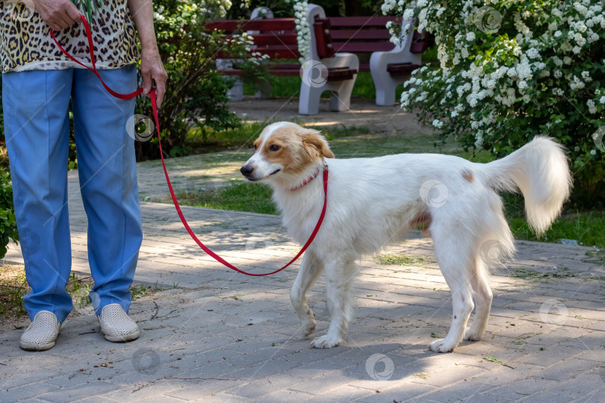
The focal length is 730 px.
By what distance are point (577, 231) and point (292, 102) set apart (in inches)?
421

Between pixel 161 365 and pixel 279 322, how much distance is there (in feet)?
2.76

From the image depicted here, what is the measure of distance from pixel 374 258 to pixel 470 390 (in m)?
2.45

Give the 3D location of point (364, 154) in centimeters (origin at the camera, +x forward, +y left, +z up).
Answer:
(937, -79, 61)

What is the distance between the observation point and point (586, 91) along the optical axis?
625cm

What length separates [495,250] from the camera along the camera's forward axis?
154 inches

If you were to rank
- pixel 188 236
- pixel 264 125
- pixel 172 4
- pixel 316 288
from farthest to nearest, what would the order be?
pixel 264 125, pixel 172 4, pixel 188 236, pixel 316 288

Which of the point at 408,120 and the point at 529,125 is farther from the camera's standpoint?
the point at 408,120

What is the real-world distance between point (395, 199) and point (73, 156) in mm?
7009

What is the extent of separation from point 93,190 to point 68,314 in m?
0.75

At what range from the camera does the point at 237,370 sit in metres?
3.44

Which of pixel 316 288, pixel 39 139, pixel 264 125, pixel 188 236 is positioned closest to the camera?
pixel 39 139

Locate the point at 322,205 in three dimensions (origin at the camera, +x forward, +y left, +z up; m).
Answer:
(3.83, -0.10, -0.02)

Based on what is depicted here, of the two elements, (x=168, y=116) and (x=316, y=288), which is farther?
(x=168, y=116)

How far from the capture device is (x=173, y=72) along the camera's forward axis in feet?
31.9

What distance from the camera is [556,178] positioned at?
11.8 feet

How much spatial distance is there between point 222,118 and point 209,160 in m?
0.89

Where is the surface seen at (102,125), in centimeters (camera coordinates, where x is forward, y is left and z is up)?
(389, 107, 41)

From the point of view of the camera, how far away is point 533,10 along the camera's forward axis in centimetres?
637

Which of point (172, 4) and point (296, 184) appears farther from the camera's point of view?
point (172, 4)

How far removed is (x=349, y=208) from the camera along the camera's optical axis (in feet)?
12.6

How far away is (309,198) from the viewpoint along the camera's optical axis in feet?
12.6

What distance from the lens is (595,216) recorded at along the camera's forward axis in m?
6.62
